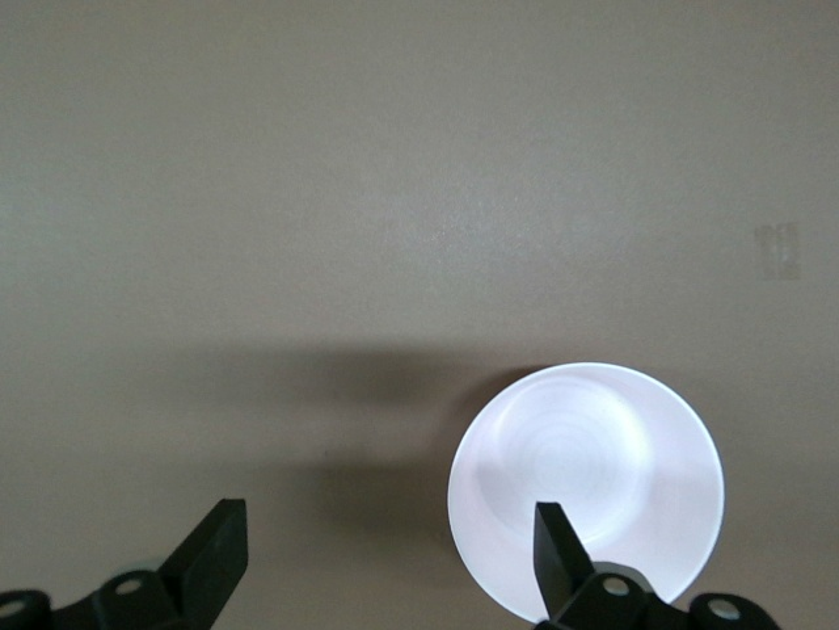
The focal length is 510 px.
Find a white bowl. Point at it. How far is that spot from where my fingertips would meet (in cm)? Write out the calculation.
Where the fingertips would meet: at (391, 513), depth ~ 16.4 cm
White bowl: at (595, 439), depth ~ 25.8 cm
Forward = object depth - fingertip depth = 25.8 - 16.4 = 9.4 cm
Right of the fingertips ~ 9.8 cm
Down from the fingertips ~ -0.2 cm
Total distance = sqrt(forward**2 + right**2 + down**2) = sqrt(9.4**2 + 9.8**2 + (-0.2)**2) = 13.6 cm
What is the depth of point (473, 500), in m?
0.253
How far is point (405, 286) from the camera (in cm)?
25.8
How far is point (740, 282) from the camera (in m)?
0.257
